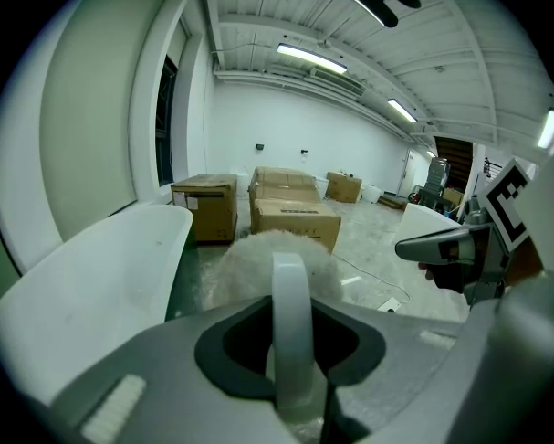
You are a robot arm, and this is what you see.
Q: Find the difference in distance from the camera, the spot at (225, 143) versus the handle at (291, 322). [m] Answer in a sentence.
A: It's 2.54 metres deeper.
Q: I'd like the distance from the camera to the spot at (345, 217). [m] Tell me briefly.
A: Close to 2.14 metres.
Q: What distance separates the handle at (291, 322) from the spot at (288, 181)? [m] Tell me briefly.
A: ~1.14 metres
